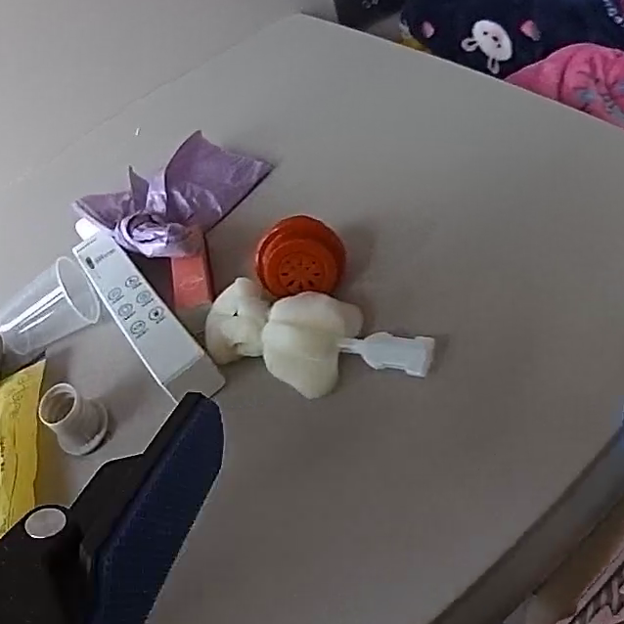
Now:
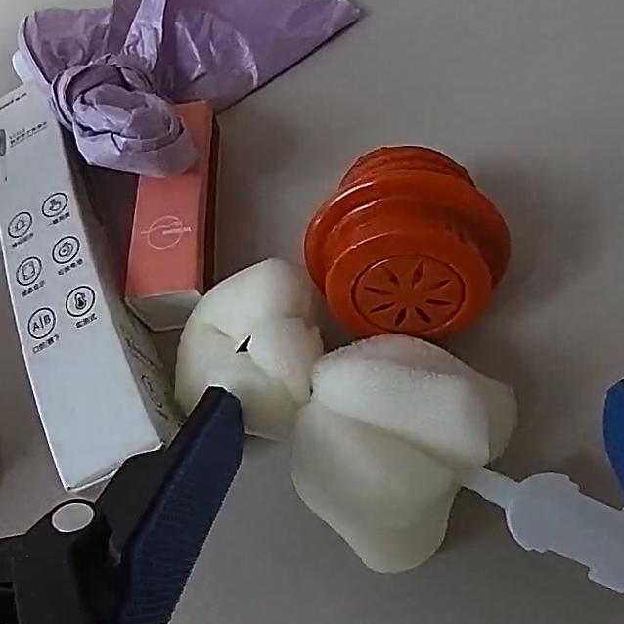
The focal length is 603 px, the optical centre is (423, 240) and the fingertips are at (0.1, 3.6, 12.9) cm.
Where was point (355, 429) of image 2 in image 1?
[285, 327]
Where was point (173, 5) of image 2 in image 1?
[169, 181]
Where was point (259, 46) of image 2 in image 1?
[218, 194]
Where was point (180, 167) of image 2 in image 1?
[193, 250]
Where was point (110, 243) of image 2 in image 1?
[164, 290]
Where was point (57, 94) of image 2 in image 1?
[120, 231]
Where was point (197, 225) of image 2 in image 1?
[205, 277]
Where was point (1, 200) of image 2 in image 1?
[99, 287]
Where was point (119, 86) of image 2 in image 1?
[152, 222]
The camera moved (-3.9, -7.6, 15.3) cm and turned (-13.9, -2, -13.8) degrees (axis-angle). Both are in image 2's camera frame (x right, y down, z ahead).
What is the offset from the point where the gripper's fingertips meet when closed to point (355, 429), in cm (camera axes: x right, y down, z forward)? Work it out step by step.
Match in image 1: (285, 327)
Lens distortion: small
Corrected for the turn = (285, 327) rotated by (13.9, 2, 13.8) degrees = (308, 148)
Parallax in y = 148 - 429 = -281 px
Pixels from centre = 148 - 240 = -92 px
Depth = (focal length * move down - pixels from centre * move ahead) / parallax = (603 * (-7.6) - (-92) * 15.3) / (-281) = (-4582.8 - (-1407.6)) / (-281) = -3175.2 / (-281) = 11.3 cm
Right of the camera: about -1.3 cm
Down from the camera: about 3.7 cm
Offset = (right, down, depth) - fingertips = (-1.3, 3.7, 11.3) - (0.1, 3.6, 12.9) = (-1.4, 0.1, -1.6) cm
Between the fingers? yes
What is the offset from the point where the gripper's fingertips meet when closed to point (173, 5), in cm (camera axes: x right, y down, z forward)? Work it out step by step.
Match in image 1: (169, 181)
Lens distortion: noticeable, but triangulation still works here
Corrected for the turn = (169, 181) rotated by (13.9, 2, 13.8) degrees = (218, -31)
Parallax in x = 218 - 173 = 45 px
Pixels from centre = 218 - 423 = -205 px
Depth = (focal length * move right - pixels from centre * move ahead) / parallax = (603 * (-3.9) - (-205) * 15.3) / 45 = (-2351.7 - (-3136.5)) / 45 = 784.8 / 45 = 17.4 cm
Right of the camera: about -8.2 cm
Down from the camera: about -7.7 cm
Offset = (right, down, depth) - fingertips = (-8.2, -7.7, 17.4) - (0.1, 3.6, 12.9) = (-8.3, -11.3, 4.5) cm
Between the fingers? no
